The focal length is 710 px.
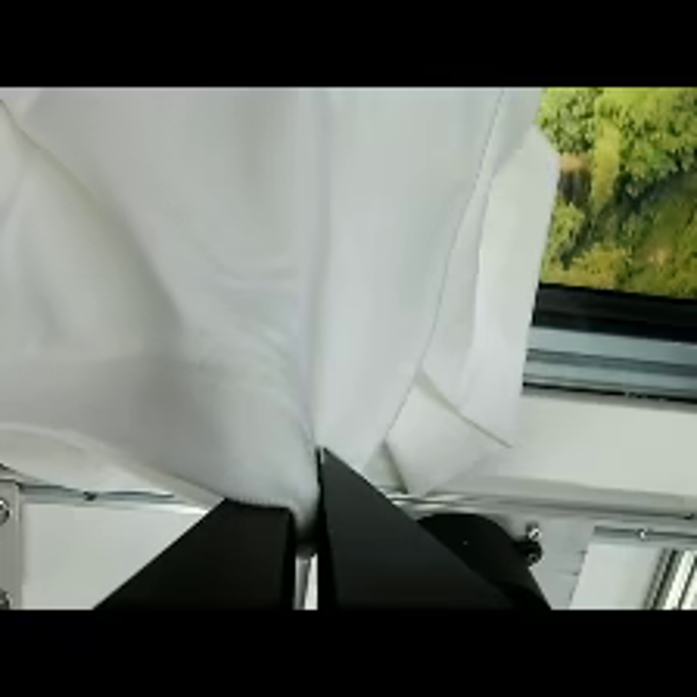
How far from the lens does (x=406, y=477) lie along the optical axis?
47.0 cm

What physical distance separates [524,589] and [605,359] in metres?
0.158

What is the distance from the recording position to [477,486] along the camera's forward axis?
18.92 inches

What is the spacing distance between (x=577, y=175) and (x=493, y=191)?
2.01 inches

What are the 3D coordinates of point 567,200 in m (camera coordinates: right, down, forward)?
(0.156, -0.109, 0.419)

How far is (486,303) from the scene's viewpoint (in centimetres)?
43.3

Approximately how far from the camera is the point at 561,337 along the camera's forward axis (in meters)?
0.451

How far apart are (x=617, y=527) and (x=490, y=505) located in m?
0.094

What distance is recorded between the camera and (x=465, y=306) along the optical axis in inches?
16.73

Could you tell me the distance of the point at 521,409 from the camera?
0.463m

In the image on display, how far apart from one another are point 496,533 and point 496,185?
21.9 centimetres

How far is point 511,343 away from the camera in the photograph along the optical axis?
1.456ft

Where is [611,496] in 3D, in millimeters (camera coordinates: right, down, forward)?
(211, 75, 488)

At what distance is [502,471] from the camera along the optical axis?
18.82 inches

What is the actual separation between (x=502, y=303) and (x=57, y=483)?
304 millimetres

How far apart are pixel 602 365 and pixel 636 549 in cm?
14.7

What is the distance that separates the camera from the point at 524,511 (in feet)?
1.572

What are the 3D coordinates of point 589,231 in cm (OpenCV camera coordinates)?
(17.2, -9.2, 42.7)
